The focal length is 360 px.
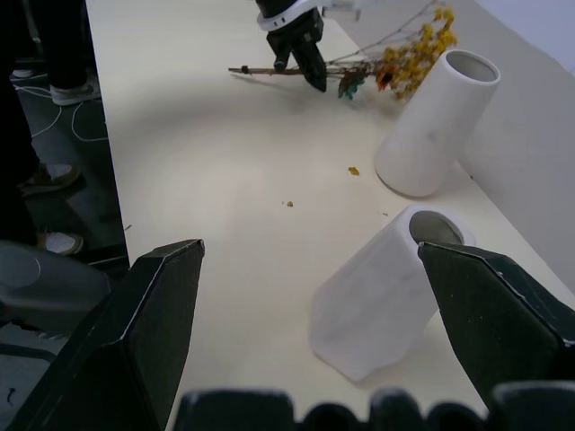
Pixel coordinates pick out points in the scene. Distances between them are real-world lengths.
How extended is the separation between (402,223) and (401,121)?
22.3cm

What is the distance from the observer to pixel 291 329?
0.282 meters

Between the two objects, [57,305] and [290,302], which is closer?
[290,302]

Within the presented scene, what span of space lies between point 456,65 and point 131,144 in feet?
1.103

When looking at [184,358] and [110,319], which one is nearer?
[110,319]

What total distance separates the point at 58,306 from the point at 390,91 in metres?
0.529

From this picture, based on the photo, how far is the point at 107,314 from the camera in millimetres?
61

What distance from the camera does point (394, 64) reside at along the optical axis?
42.9 centimetres

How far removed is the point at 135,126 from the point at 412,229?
1.069 ft

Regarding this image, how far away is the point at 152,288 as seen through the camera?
0.221 ft

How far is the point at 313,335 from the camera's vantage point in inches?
10.71

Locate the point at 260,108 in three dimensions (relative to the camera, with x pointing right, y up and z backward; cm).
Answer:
(-2.9, 13.4, -44.7)

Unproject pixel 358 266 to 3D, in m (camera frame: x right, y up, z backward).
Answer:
(0.046, -0.032, -0.217)

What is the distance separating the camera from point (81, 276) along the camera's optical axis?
44.7 centimetres

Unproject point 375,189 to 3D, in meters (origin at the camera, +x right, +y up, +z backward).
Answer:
(0.105, 0.027, -0.402)

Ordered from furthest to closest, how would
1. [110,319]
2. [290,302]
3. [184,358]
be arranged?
[290,302]
[184,358]
[110,319]

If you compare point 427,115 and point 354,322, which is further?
point 427,115

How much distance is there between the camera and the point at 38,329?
435mm

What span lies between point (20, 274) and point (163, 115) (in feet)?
0.793

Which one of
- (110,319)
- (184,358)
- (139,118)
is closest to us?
(110,319)

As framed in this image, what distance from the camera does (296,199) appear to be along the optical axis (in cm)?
37.0

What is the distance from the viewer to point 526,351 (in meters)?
0.063

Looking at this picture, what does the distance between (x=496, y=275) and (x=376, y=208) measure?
1.047 feet
